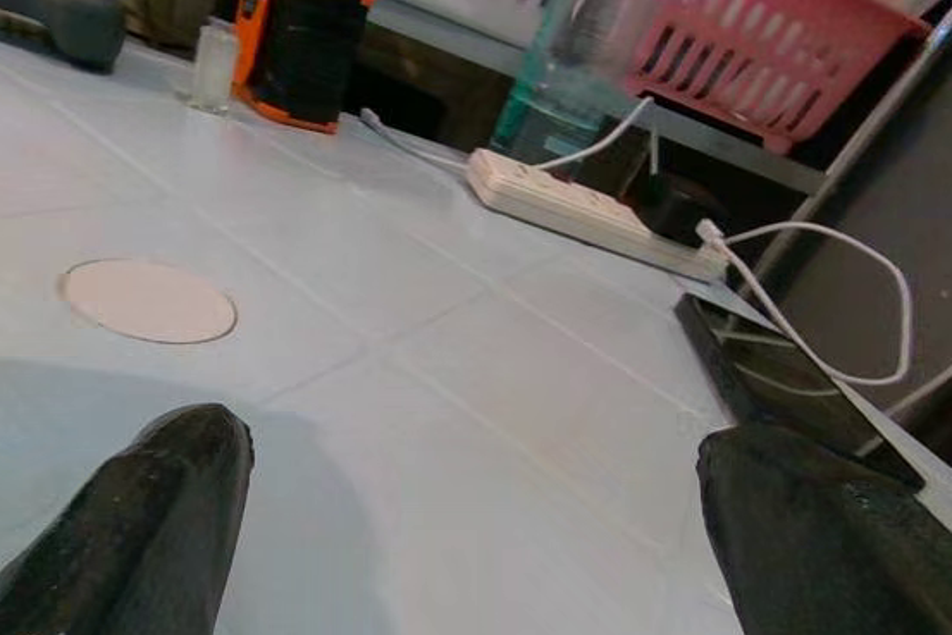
Q1. What's the end-to-end length of the power strip in cm?
A1. 19.9

Q2. Quick check: how far is the power strip from the round white disc in cm?
A2. 38.2

